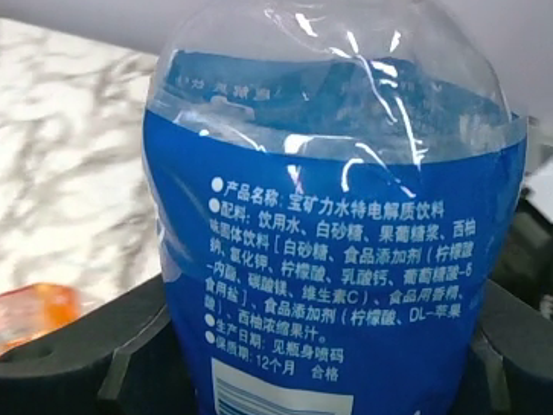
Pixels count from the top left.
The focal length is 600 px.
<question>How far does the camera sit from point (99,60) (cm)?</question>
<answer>84.3 cm, roughly.</answer>
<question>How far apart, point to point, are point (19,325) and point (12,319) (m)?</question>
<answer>0.008 m or so.</answer>
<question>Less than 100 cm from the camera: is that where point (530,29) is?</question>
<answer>Yep</answer>
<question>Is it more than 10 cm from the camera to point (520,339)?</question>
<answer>Nope</answer>
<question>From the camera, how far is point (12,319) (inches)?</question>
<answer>Its depth is about 21.0 in.</answer>
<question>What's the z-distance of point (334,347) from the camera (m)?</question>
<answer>0.080 m.</answer>
